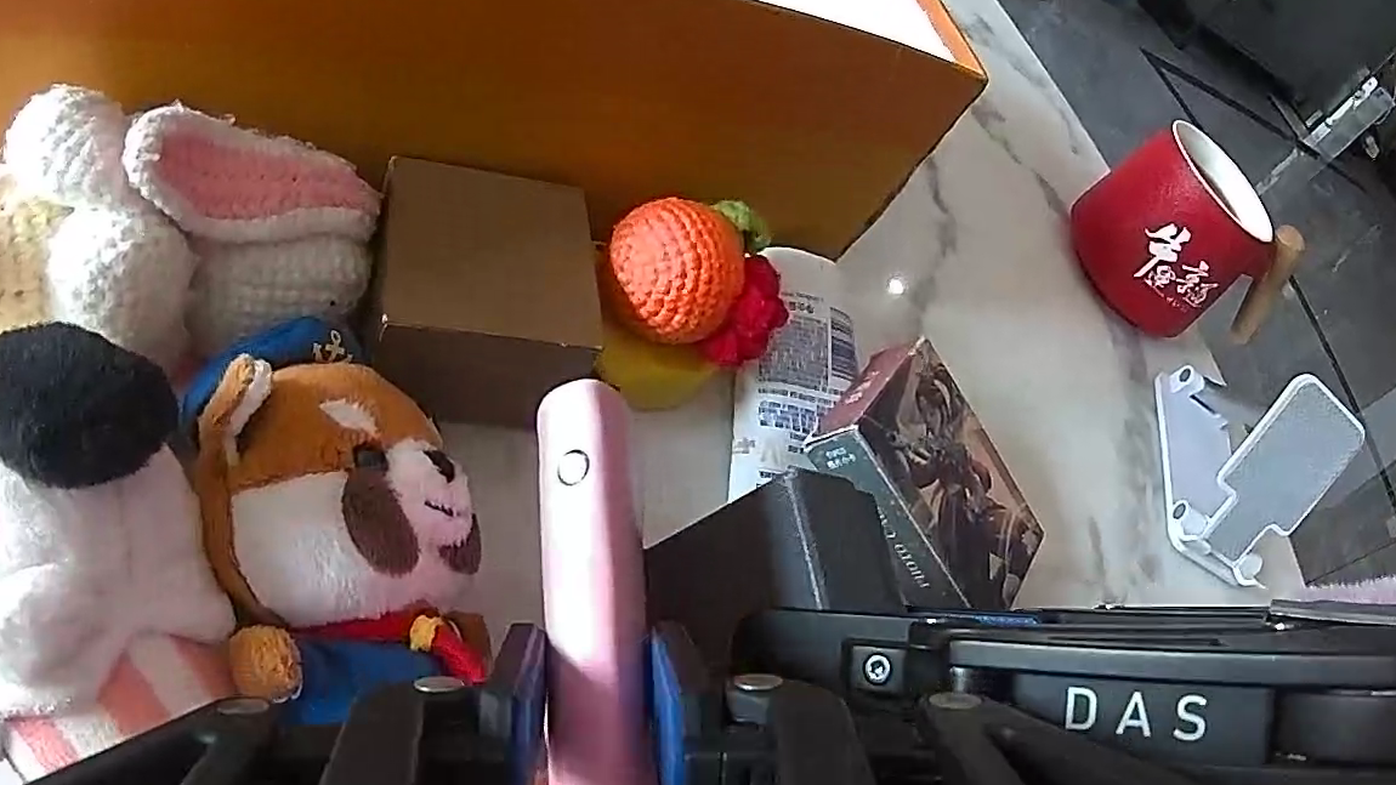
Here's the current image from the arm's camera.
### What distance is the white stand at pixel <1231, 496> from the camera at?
33.7 centimeters

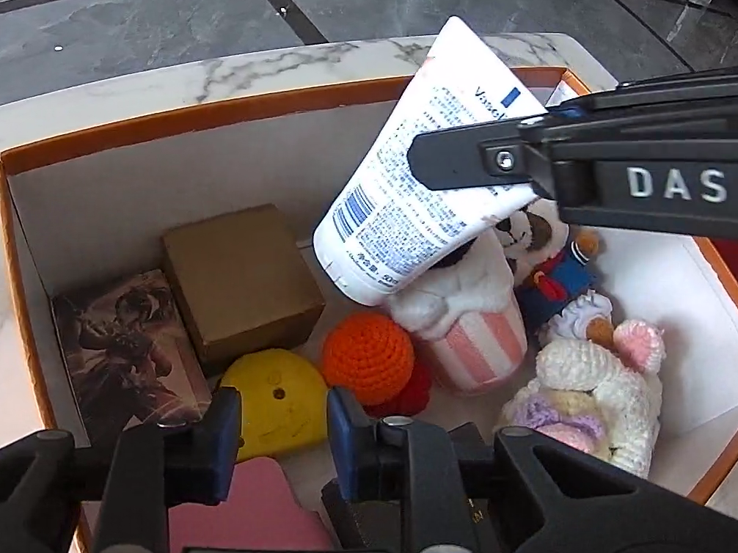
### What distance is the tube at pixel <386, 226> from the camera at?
19.0 centimeters

